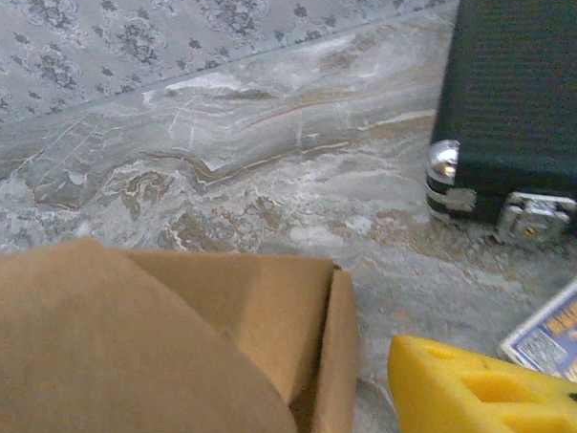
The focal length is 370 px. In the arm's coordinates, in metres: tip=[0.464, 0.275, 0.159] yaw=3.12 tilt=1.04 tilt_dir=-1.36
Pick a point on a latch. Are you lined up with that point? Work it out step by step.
Latch: pixel (533, 218)
Going straight down, the gripper lands at: (368, 403)
Offset right in the picture: about 0.095 m
Offset up in the picture: about 0.072 m
Picture right, in the arm's axes = (cos(yaw), sin(yaw)) = (cos(3.12), sin(3.12)) = (-1.000, 0.022)
Picture up, in the arm's axes = (-sin(yaw), cos(yaw)) = (-0.022, -1.000)
Move = offset right * picture right + offset up * picture up = 0.095 * (-1.000, 0.022) + 0.072 * (-0.022, -1.000) = (-0.097, -0.070) m
New position = tip + move = (0.464, 0.275) + (-0.097, -0.070) = (0.367, 0.205) m
Distance to move = sqrt((-0.097)^2 + (-0.070)^2) = 0.120 m
Lined up (within 0.02 m)? 0.120 >= 0.02, so no
